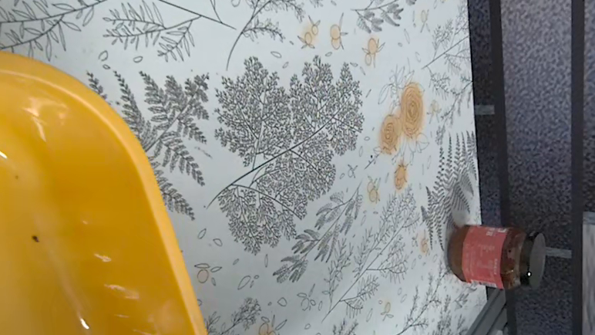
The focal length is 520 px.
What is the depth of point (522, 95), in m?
0.589
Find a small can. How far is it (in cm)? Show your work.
Pixel: (499, 257)
Endpoints: (448, 253), (545, 261)
Apparent size = √((545 - 448)² + (261 - 253)²) = 97 px
Real size ≈ 9.2 cm
Depth = focal length · real size / apparent size = 520 · 9.2 / 97 = 49.3 cm
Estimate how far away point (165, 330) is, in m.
0.209
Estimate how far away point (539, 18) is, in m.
0.549
